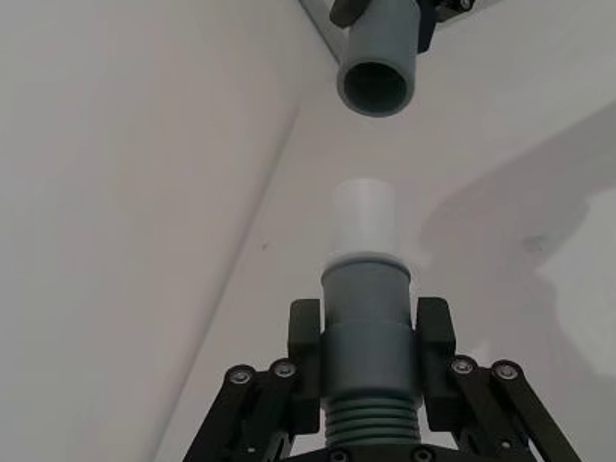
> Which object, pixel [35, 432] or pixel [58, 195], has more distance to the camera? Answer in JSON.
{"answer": "pixel [58, 195]"}
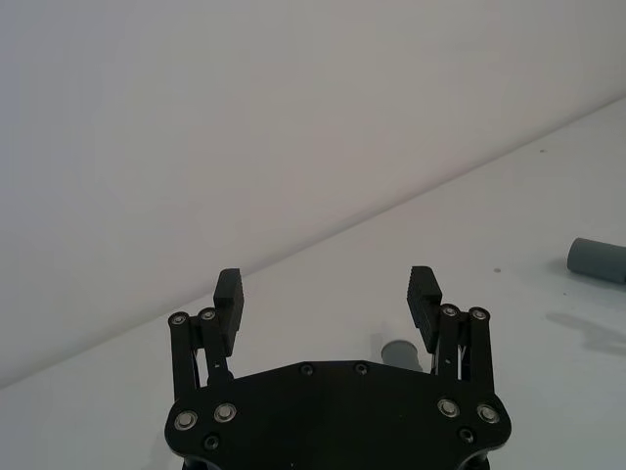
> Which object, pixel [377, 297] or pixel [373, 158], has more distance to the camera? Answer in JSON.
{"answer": "pixel [373, 158]"}
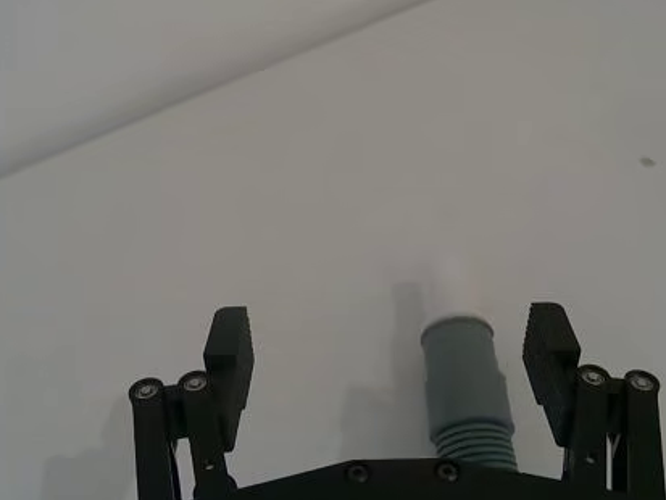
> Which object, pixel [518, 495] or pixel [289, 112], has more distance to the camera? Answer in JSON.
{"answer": "pixel [289, 112]"}
